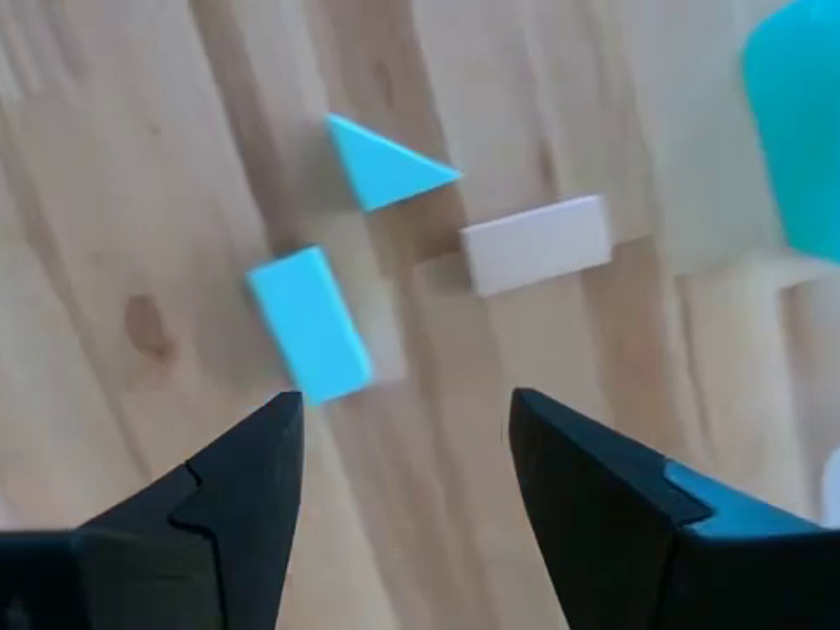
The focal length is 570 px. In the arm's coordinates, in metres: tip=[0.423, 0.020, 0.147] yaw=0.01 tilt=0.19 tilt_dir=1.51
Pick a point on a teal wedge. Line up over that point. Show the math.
Teal wedge: pixel (385, 165)
Where the gripper would land: (379, 299)
Error right in the picture ≈ 0.001 m
Error up in the picture ≈ 0.057 m
Picture right, in the arm's axes = (cos(yaw), sin(yaw)) = (cos(0.01), sin(0.01)) = (1.000, 0.010)
Picture up, in the arm's axes = (-sin(yaw), cos(yaw)) = (-0.010, 1.000)
Move = error right × picture right + error up × picture up = 0.001 × (1.000, 0.010) + 0.057 × (-0.010, 1.000) = (0.000, 0.057) m
Goal = tip + move = (0.423, 0.020) + (0.000, 0.057) = (0.423, 0.077) m
Distance to move = √(0.000² + 0.057²) = 0.057 m
Lined up already (within 0.02 m)? 0.057 ≥ 0.02, so no
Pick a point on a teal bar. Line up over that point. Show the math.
Teal bar: pixel (310, 322)
Where the gripper would land: (379, 299)
Error right in the picture ≈ -0.029 m
Error up in the picture ≈ -0.004 m
Picture right, in the arm's axes = (cos(yaw), sin(yaw)) = (cos(0.01), sin(0.01)) = (1.000, 0.010)
Picture up, in the arm's axes = (-sin(yaw), cos(yaw)) = (-0.010, 1.000)
Move = error right × picture right + error up × picture up = -0.029 × (1.000, 0.010) + (-0.004) × (-0.010, 1.000) = (-0.029, -0.004) m
Goal = tip + move = (0.423, 0.020) + (-0.029, -0.004) = (0.394, 0.016) m
Distance to move = √((-0.029)² + (-0.004)²) = 0.029 m
Lined up already (within 0.02 m)? 0.029 ≥ 0.02, so no
